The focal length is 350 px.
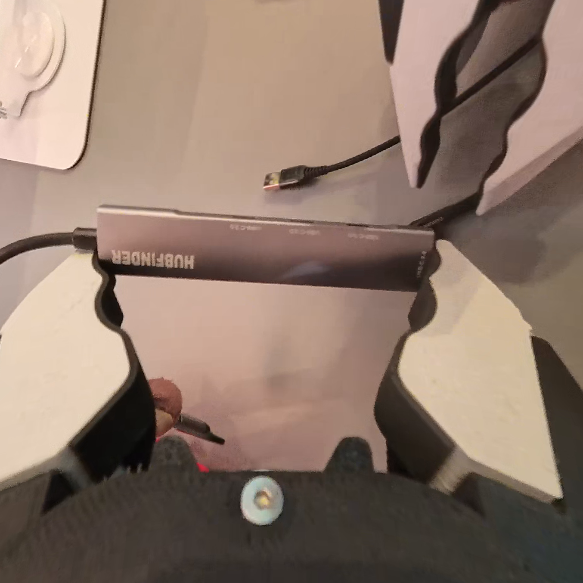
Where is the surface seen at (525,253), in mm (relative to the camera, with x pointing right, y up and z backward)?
(118, 20, -185)

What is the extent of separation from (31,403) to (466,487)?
7.8 cm

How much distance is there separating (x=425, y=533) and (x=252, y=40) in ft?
0.904

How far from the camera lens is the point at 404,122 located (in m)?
0.150

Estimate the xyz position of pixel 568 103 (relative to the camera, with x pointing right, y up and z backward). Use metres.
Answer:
(0.088, 0.061, -0.114)

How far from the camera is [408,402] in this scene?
7.0 cm

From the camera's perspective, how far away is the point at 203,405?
0.273 metres

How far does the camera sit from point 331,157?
21.5cm

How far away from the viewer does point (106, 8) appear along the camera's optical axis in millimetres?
272

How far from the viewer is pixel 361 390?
225 mm

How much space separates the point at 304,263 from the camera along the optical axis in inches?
4.37

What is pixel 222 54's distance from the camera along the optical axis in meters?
0.235

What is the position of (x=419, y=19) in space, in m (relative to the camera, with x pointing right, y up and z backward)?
(0.045, 0.097, -0.118)

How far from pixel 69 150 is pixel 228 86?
176mm

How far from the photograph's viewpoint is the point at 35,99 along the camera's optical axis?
1.026 ft

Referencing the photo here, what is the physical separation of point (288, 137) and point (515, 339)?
18.8 cm
